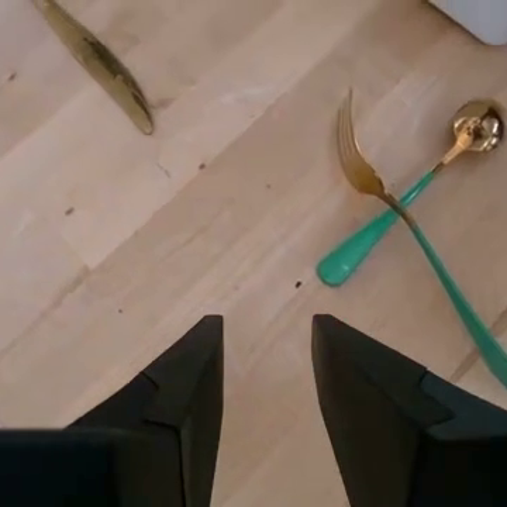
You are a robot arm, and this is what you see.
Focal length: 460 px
Which direction, as seen by the camera, would carry the fork near 368,166 toward the spoon near 468,130 rather than away from it: left or right?
=> right
The spoon near 468,130 should sit in the middle of the final image. Adding canvas is not allowed, only trimming: which side, left or right?
=> left
